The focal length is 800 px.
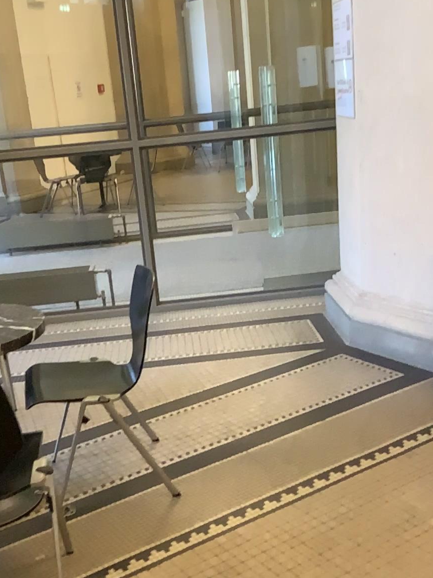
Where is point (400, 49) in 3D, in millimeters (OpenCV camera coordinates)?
(880, -1144, 3893)

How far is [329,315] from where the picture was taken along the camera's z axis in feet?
15.4

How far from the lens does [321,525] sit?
8.93 feet

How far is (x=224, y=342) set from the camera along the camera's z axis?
466cm

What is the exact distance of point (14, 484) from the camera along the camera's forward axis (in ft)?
7.55

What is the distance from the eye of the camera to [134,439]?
10.1ft

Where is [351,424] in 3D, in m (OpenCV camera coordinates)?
(0.59, 0.59, 3.47)

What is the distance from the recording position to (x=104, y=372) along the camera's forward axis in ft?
11.7

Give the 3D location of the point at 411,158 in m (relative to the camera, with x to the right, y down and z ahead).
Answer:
(0.97, -0.65, 4.00)

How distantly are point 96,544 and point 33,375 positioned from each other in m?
0.96

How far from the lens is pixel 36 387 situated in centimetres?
339

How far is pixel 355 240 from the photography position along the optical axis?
4.44m

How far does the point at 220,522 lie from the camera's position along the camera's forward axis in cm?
281
